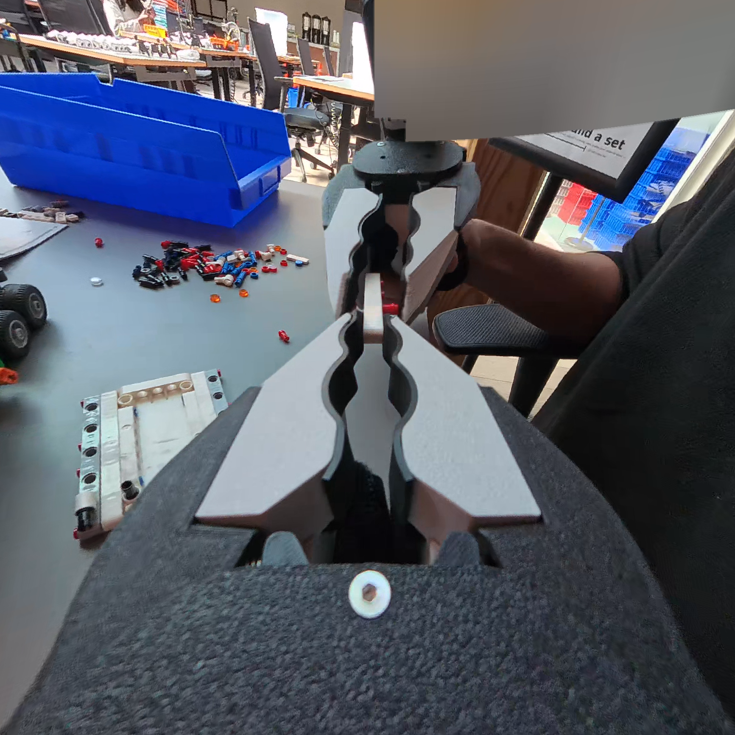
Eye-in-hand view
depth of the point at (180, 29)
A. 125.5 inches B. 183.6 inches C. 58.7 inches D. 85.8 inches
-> A
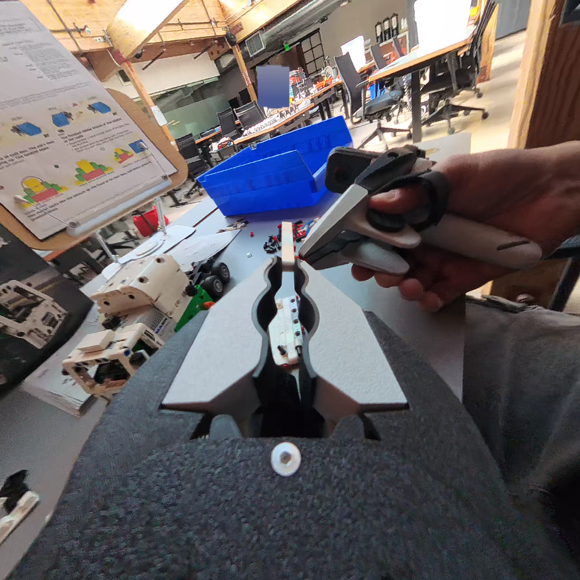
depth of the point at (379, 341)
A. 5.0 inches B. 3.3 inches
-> B
